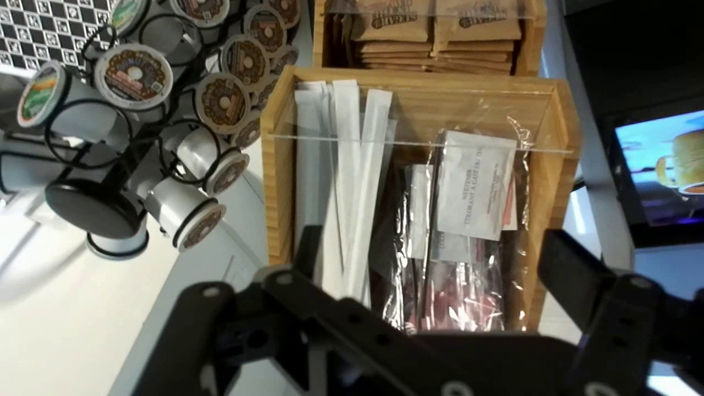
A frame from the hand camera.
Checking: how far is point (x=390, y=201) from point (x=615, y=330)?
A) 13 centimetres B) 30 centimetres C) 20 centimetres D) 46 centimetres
C
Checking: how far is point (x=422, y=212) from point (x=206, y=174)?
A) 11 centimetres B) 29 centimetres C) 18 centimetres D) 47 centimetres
C
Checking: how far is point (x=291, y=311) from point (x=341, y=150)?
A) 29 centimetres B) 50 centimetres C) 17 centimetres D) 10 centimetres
C
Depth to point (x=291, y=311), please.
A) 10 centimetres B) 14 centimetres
A
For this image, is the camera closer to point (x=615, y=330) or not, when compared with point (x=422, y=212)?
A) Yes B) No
A
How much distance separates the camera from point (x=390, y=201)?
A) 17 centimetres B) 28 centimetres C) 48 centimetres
B
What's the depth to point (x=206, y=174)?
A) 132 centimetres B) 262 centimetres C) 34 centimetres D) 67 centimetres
C
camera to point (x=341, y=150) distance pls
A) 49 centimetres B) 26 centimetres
B
